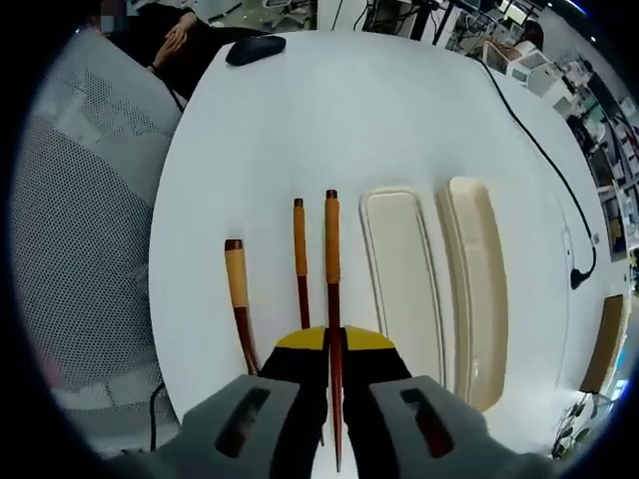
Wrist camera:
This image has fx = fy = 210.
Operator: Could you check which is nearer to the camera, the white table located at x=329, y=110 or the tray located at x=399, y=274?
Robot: the tray
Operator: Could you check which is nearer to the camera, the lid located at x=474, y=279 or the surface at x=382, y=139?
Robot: the lid located at x=474, y=279
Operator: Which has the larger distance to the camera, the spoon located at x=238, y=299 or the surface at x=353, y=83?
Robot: the surface at x=353, y=83
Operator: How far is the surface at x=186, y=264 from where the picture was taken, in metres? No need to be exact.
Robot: 0.16 metres
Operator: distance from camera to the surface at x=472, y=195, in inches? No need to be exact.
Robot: 7 inches
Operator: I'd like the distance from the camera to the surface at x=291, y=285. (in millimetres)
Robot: 159 millimetres
